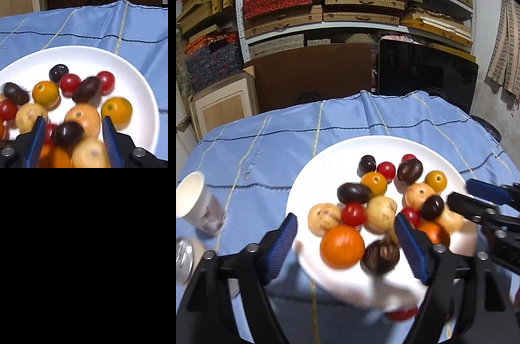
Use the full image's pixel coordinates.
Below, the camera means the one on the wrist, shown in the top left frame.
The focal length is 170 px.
As the crow flies, the pale yellow fruit at pixel [90, 158] to the spot at [50, 111] is 103 millimeters.
Measured from the camera, the farther of the spot at [50, 111] and the pale yellow fruit at pixel [90, 158] is the spot at [50, 111].
Between the spot at [96, 46] and the spot at [45, 162], the greater distance from the camera belongs to the spot at [96, 46].
The camera is separated from the spot at [39, 135] by 99 millimeters.
The Euclidean distance from the spot at [1, 62] to the spot at [53, 160] measures 283 millimeters.
Taking depth into account, the spot at [45, 162] and the spot at [96, 46] are 249 millimeters apart.
